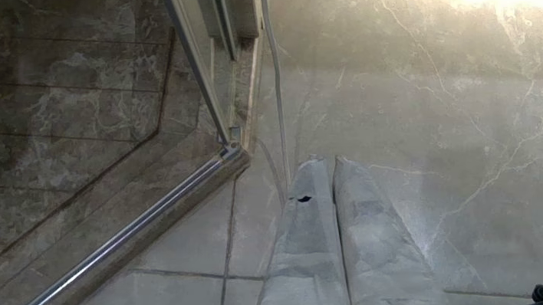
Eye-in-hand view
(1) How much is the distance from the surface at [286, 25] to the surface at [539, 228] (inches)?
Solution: Measured point to point, the surface at [286, 25] and the surface at [539, 228] are 16.9 inches apart.
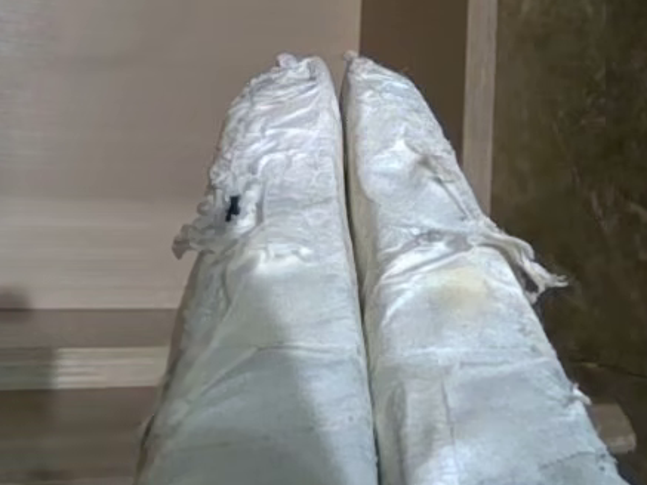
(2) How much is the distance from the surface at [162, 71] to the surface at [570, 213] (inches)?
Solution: Measured point to point, the surface at [162, 71] and the surface at [570, 213] are 10.4 inches apart.
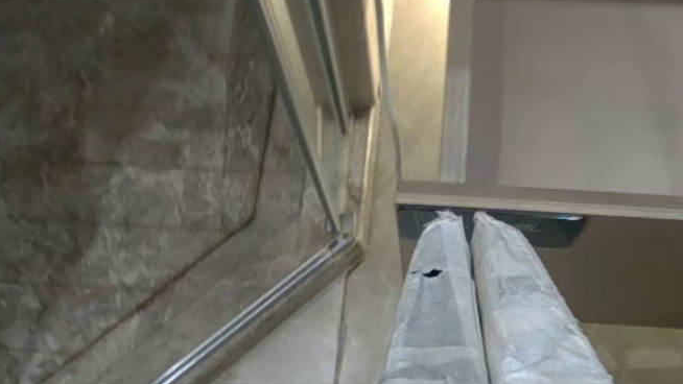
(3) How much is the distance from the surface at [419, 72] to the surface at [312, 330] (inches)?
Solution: Measured point to point, the surface at [419, 72] and the surface at [312, 330] are 12.9 inches apart.
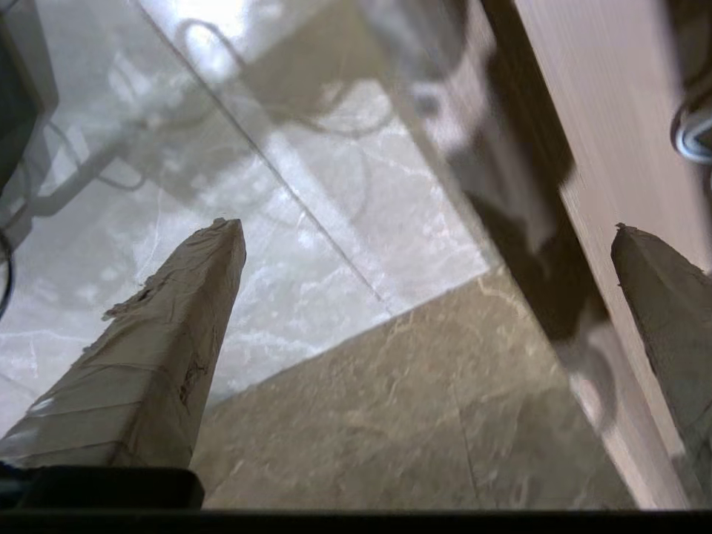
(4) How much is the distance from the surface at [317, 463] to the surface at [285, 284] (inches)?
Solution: Measured point to point, the surface at [317, 463] and the surface at [285, 284] are 9.5 inches apart.
